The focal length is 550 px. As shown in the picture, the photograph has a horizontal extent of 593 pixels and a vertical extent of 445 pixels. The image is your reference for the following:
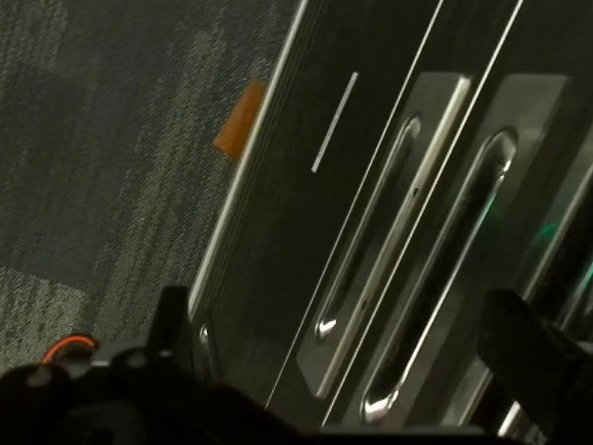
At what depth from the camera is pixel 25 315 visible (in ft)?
3.07

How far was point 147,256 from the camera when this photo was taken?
0.97m

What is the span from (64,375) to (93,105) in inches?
33.82

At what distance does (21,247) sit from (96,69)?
33.1 cm

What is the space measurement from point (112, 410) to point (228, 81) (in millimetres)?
870

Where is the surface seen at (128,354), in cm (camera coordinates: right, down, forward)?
(-3.5, 2.8, 11.2)

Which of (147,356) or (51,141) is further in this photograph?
(51,141)

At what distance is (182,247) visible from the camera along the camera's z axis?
985 mm

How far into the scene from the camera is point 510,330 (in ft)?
0.49

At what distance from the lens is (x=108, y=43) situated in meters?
0.86

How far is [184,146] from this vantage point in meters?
0.94

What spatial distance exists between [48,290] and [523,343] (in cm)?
94.1

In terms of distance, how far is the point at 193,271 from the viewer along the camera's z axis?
100.0 centimetres

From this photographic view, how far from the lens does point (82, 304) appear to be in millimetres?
964

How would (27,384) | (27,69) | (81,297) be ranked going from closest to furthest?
(27,384), (27,69), (81,297)

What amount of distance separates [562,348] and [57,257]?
92.8 centimetres

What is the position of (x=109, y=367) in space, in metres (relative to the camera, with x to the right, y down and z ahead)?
(-0.039, 0.030, 0.111)

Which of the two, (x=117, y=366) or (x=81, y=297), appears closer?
(x=117, y=366)

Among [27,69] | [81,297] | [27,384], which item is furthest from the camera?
[81,297]

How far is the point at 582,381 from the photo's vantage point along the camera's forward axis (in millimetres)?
110

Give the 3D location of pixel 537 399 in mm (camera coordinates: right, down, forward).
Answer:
(57, 43, 138)

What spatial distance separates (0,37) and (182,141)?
327 mm
